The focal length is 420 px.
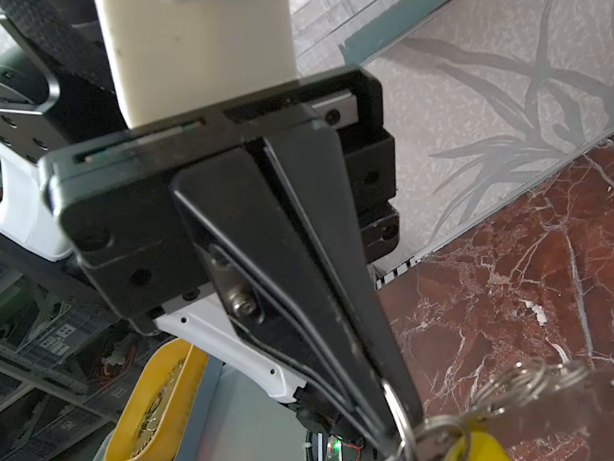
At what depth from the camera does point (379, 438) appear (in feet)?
0.310

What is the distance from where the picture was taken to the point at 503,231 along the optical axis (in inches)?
25.29

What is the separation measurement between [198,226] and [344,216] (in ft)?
0.129

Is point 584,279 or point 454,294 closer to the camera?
point 584,279

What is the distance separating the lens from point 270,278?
104 millimetres

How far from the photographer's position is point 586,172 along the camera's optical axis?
595mm

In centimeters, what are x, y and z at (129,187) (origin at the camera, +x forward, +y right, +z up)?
(11.9, -4.2, 1.0)

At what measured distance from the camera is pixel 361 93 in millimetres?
150

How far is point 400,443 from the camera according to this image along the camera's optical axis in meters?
0.089

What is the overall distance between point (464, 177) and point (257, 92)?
695 mm

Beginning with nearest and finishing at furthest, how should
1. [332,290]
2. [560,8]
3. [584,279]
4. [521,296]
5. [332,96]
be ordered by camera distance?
[332,290]
[332,96]
[584,279]
[521,296]
[560,8]

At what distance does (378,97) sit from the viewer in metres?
0.151

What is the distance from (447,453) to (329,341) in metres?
0.037

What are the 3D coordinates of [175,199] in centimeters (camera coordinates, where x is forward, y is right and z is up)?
(11.9, -3.1, 0.7)

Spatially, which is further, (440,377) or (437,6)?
(440,377)

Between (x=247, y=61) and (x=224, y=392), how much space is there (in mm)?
859

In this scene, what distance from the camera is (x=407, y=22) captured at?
0.530 meters

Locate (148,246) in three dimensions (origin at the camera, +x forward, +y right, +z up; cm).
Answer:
(13.1, -4.2, -0.5)

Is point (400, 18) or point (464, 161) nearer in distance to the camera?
point (400, 18)

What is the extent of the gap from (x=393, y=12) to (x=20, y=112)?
0.456m

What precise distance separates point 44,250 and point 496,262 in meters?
0.540

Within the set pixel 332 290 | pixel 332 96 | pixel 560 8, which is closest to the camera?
pixel 332 290

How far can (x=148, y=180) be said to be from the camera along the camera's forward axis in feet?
0.391
